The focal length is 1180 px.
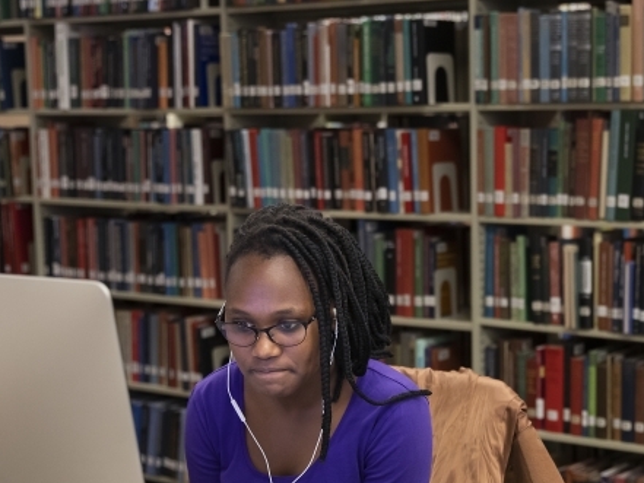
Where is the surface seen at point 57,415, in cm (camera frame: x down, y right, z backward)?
(18, -27, -121)

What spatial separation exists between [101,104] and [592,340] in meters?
1.94

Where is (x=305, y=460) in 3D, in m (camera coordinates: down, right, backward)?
(0.34, -0.03, -1.84)

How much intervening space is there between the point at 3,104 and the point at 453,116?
5.94 feet

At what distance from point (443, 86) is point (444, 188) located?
0.99ft

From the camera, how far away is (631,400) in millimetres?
3183

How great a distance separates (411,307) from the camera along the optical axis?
3572mm

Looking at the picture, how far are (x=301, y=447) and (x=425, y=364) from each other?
1.75 meters

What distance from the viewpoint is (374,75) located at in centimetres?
357

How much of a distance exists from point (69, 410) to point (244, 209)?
8.91 feet

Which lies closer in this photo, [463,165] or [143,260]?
[463,165]

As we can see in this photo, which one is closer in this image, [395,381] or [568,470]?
[395,381]

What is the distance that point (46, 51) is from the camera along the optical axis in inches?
173

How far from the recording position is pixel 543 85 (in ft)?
10.7

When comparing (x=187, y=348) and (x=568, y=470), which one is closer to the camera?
(x=568, y=470)

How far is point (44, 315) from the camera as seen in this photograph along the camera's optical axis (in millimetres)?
1196

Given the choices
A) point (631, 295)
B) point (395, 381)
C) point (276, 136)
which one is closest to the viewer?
point (395, 381)

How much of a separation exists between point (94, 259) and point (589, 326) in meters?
1.92

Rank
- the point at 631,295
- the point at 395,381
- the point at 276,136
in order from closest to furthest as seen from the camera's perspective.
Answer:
the point at 395,381
the point at 631,295
the point at 276,136

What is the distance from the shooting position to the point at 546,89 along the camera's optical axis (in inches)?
128

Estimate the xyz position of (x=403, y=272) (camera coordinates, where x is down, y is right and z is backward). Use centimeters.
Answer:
(9, 25, -358)

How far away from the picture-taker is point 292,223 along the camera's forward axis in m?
1.89

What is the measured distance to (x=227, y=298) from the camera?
6.12ft
